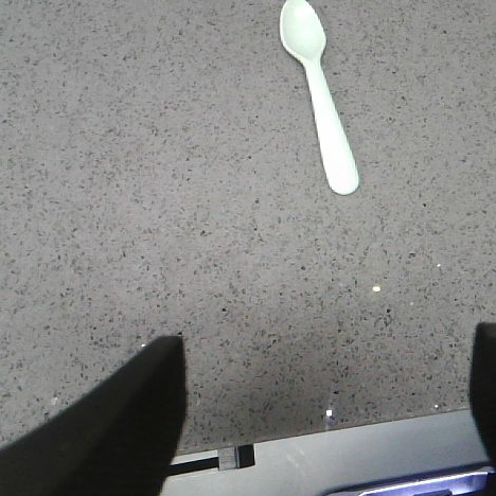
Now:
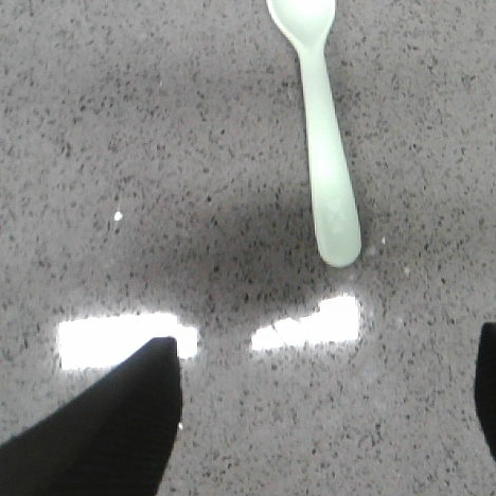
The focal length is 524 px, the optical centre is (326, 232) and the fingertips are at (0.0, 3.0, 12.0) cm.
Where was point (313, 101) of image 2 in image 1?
[317, 95]
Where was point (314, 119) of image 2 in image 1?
[317, 101]
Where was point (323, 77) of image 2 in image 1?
[322, 81]
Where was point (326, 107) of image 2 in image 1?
[326, 98]
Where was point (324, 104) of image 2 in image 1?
[325, 96]
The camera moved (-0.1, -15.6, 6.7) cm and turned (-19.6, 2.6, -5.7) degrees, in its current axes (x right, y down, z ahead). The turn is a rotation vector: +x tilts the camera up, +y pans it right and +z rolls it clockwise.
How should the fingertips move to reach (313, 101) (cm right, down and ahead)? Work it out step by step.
Match in image 1: (317, 95)
Lens distortion: small
With the camera's turn undone = (317, 95) rotated by (19.6, -2.6, 5.7) degrees = (315, -126)
Parallax in y = -126 - 101 = -227 px
Pixels from centre = -126 - 232 = -358 px
Depth = (focal length × move down - pixels from centre × move ahead) / parallax = (524 × (-15.6) - (-358) × 6.7) / (-227) = (-8174.4 - (-2398.6)) / (-227) = -5775.8 / (-227) = 25.4 cm
Right of the camera = (x - centre x) × depth / focal length = (313 - 326) × 25.4 / 524 = -0.6 cm
Down from the camera = (y - centre y) × depth / focal length = (101 - 232) × 25.4 / 524 = -6.3 cm
Offset = (right, down, depth) - fingertips = (-0.6, -6.3, 25.4) - (0.0, 3.0, 12.0) = (-0.6, -9.3, 13.4) cm
Between the fingers? no
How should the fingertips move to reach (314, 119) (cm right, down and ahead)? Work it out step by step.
Match in image 1: (317, 101)
Lens distortion: small
With the camera's turn undone = (317, 101) rotated by (19.6, -2.6, 5.7) degrees = (315, -118)
Parallax in y = -118 - 119 = -237 px
Pixels from centre = -118 - 232 = -350 px
Depth = (focal length × move down - pixels from centre × move ahead) / parallax = (524 × (-15.6) - (-350) × 6.7) / (-237) = (-8174.4 - (-2345)) / (-237) = -5829.4 / (-237) = 24.6 cm
Right of the camera = (x - centre x) × depth / focal length = (314 - 326) × 24.6 / 524 = -0.6 cm
Down from the camera = (y - centre y) × depth / focal length = (119 - 232) × 24.6 / 524 = -5.3 cm
Offset = (right, down, depth) - fingertips = (-0.6, -5.3, 24.6) - (0.0, 3.0, 12.0) = (-0.6, -8.3, 12.6) cm
Between the fingers? no
